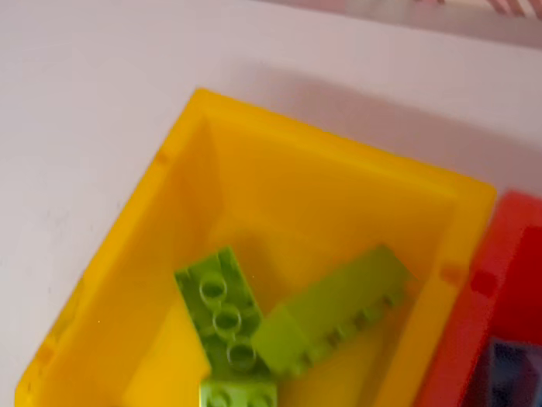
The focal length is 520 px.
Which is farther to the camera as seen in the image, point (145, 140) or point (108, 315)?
point (145, 140)

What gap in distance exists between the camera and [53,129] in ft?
1.06

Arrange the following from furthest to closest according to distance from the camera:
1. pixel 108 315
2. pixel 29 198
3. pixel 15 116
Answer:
1. pixel 15 116
2. pixel 29 198
3. pixel 108 315

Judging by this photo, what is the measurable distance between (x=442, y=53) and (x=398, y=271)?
14.7cm

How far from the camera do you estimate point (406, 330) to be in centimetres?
18.4

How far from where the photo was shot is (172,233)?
0.23 m

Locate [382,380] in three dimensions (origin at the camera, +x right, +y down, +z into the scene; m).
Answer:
(0.034, 0.054, 0.177)

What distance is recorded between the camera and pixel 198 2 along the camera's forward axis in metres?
0.37

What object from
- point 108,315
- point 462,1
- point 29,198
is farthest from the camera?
point 462,1

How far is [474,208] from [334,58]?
0.529 feet

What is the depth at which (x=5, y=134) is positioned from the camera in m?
0.33

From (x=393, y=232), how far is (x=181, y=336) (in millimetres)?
109

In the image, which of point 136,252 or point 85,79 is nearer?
point 136,252

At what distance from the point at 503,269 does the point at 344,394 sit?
0.301 ft

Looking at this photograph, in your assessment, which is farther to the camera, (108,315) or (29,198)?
(29,198)

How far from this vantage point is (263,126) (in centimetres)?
22.1

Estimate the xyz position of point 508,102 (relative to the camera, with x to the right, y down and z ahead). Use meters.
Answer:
(0.116, -0.046, 0.317)

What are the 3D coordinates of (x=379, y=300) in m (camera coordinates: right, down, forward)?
(0.042, 0.038, 0.229)

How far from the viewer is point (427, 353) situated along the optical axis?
179 mm

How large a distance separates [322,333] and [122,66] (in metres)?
0.22

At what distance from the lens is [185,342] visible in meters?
0.26

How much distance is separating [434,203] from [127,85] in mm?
211

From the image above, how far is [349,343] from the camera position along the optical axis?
0.839 ft
